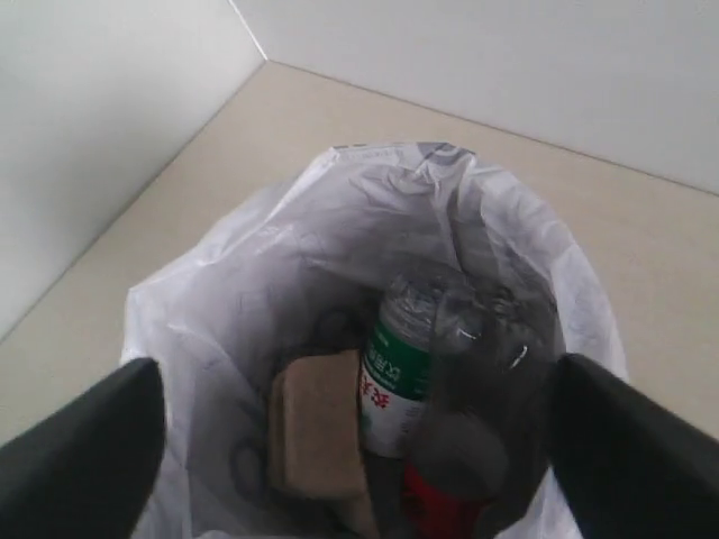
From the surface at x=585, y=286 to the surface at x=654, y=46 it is 25.2 centimeters.
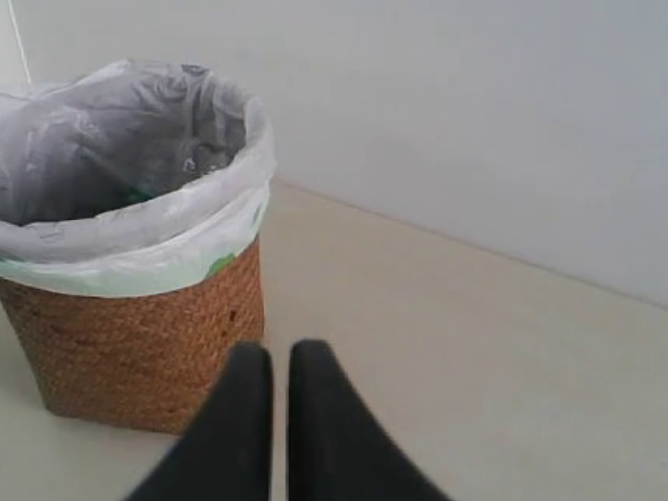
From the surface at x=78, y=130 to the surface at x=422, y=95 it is 33.9 centimeters.
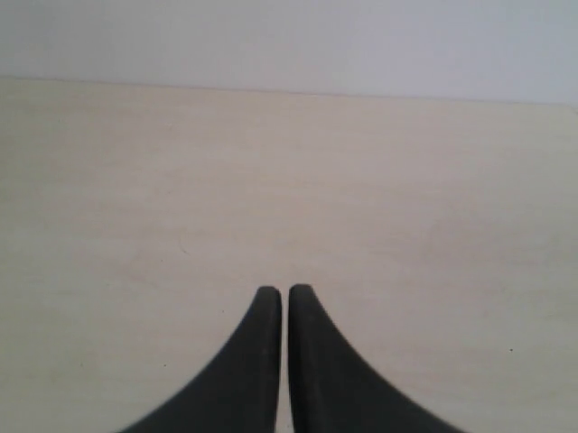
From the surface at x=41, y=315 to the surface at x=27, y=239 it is 9.3 centimeters.
